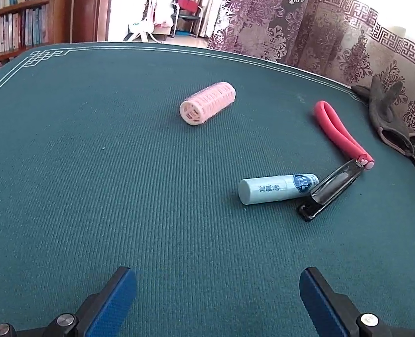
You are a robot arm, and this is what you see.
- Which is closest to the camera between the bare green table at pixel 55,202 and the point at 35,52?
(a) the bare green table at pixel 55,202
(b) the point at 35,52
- (a)
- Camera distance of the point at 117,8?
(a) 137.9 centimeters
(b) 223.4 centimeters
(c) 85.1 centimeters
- (b)
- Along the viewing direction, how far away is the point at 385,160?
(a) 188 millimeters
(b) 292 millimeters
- (b)
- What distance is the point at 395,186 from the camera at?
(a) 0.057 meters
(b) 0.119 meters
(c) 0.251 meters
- (c)
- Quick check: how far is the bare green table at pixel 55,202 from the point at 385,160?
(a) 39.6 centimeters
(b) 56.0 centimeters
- (a)
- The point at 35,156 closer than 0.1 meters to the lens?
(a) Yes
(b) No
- (b)
